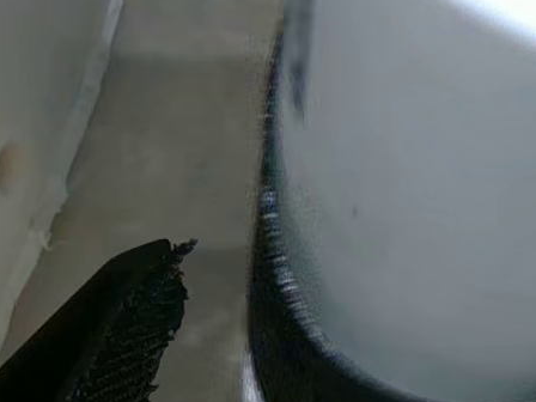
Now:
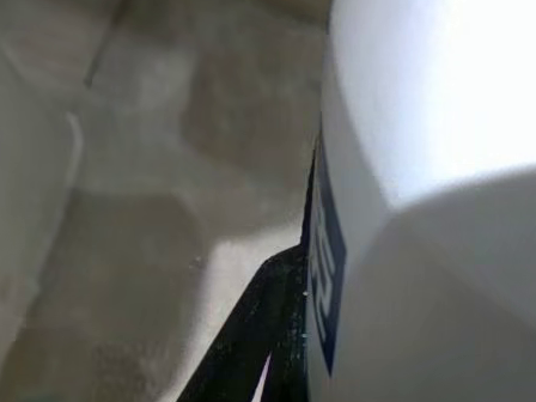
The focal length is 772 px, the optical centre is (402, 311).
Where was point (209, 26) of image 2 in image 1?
out of view
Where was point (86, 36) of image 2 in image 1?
out of view
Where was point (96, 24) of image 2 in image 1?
out of view
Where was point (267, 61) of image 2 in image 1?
out of view
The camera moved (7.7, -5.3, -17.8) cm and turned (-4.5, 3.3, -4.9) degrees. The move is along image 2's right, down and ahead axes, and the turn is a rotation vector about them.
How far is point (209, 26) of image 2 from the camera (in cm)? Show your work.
Match in image 1: out of view, so can't triangulate
Depth by eye: about 49.1 cm
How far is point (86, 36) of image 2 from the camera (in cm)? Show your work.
Match in image 1: out of view, so can't triangulate
Depth by eye: about 46.9 cm
